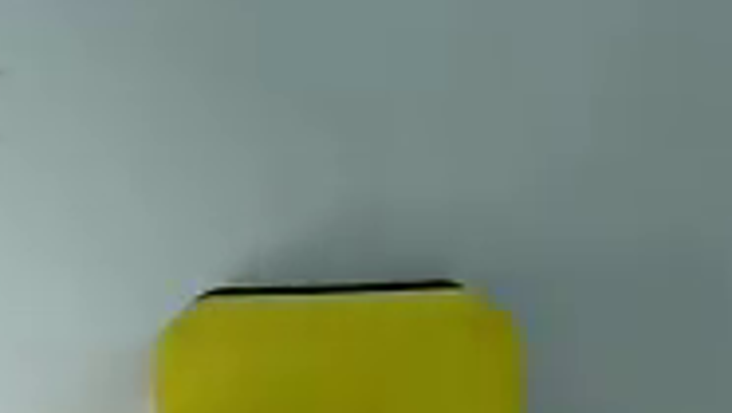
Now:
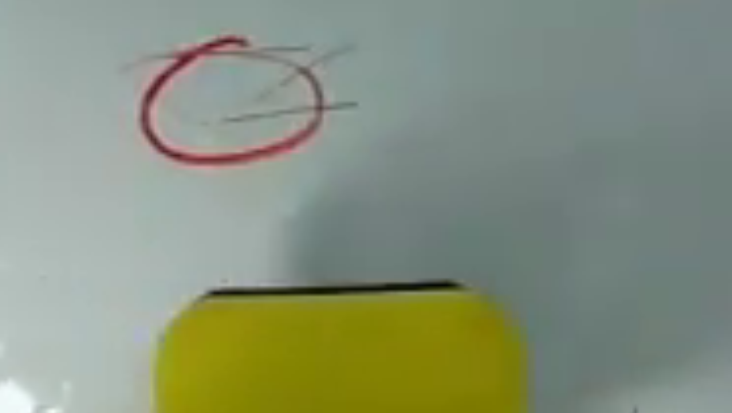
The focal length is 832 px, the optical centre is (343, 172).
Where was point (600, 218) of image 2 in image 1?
hidden
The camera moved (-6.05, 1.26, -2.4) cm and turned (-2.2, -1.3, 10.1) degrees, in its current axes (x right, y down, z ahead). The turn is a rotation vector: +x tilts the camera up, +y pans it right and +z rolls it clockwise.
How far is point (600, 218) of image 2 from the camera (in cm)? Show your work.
Same point in image 1: hidden, so can't triangulate
Depth by eye ~ 16.0 cm
